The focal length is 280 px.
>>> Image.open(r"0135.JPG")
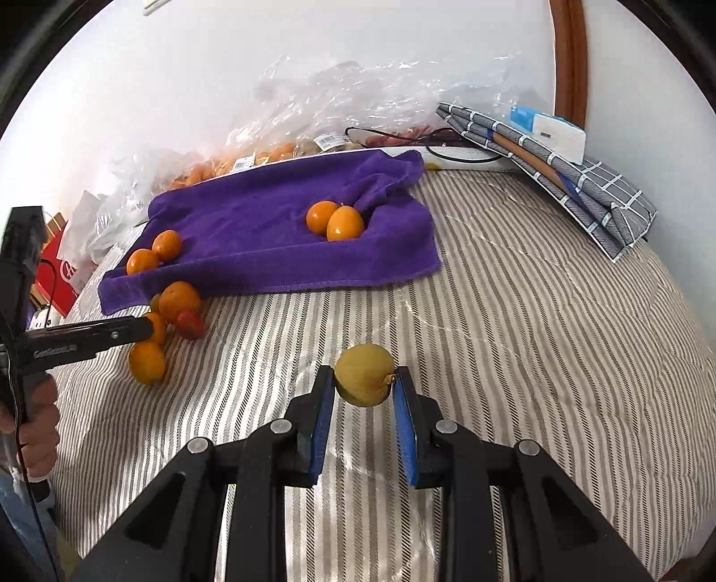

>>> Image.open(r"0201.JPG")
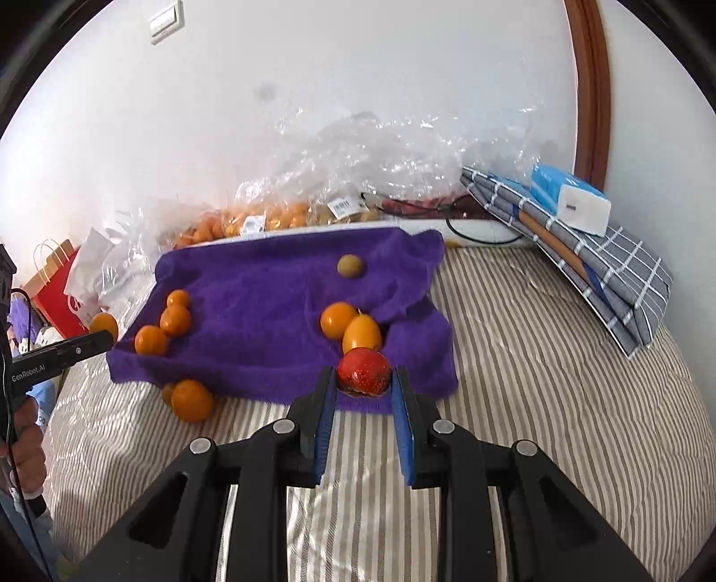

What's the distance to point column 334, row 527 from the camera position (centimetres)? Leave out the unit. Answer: 13.4
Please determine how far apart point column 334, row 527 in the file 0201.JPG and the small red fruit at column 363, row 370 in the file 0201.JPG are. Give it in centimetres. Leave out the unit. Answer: 12.0
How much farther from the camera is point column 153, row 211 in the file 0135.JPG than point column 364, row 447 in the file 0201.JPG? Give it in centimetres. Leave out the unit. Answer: 13.3
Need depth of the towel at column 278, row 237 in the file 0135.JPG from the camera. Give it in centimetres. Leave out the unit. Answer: 26.1
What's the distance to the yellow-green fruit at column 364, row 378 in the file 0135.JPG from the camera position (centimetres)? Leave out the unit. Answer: 11.1
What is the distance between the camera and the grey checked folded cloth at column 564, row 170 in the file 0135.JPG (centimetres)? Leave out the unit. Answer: 20.4
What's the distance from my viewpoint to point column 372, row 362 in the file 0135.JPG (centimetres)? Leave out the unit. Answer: 11.4
